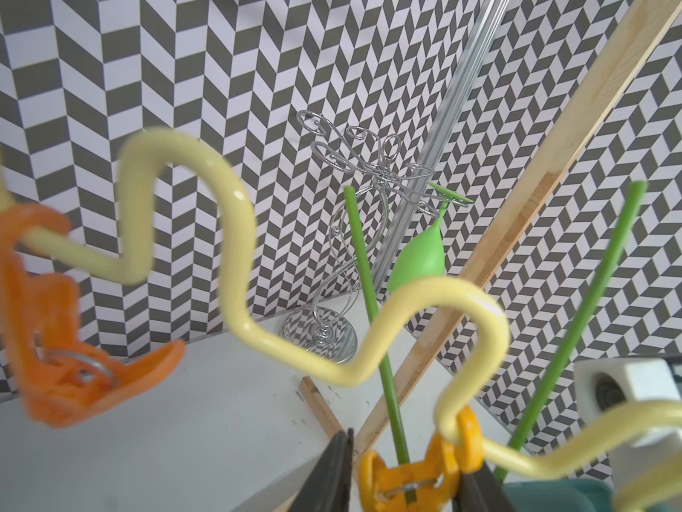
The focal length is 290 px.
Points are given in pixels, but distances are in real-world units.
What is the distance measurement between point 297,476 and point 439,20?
0.633 metres

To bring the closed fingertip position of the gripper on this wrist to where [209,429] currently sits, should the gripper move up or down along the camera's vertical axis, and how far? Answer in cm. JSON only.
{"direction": "down", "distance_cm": 15.1}

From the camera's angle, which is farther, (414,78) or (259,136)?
(414,78)

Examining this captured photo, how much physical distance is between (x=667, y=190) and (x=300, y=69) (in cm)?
54.0

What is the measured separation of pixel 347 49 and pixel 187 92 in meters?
0.194

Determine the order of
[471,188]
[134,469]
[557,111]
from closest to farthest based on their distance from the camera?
[134,469] < [557,111] < [471,188]

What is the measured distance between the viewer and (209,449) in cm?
36.5

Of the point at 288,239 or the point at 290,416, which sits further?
the point at 288,239

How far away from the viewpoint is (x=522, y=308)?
518 millimetres

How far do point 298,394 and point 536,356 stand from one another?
0.459 meters

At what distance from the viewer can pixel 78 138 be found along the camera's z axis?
28.8 centimetres

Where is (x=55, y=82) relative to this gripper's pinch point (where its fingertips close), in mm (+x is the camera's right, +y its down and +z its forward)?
(-226, -177, 173)

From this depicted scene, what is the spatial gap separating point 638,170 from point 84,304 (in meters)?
0.757

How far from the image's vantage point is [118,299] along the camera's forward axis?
381 mm

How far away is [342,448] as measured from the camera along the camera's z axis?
0.078 metres

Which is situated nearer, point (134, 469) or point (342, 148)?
point (134, 469)

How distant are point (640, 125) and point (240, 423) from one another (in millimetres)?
704

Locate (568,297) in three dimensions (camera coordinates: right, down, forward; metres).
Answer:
(0.418, 0.069, 0.464)

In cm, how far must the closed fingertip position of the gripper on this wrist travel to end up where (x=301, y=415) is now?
37.7

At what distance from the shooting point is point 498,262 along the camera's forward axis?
224 mm

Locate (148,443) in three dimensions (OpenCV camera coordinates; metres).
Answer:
(-0.218, 0.203, 0.357)

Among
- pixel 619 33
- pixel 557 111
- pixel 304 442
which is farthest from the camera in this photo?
pixel 557 111

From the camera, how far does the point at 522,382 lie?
535mm

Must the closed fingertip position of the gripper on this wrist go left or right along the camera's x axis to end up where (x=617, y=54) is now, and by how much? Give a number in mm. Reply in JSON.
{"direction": "right", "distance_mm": 153}

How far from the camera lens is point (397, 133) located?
51.6cm

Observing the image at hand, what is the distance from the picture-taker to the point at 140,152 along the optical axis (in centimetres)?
7.3

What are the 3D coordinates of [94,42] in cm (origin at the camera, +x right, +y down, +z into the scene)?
(-18.3, -15.0, 26.3)
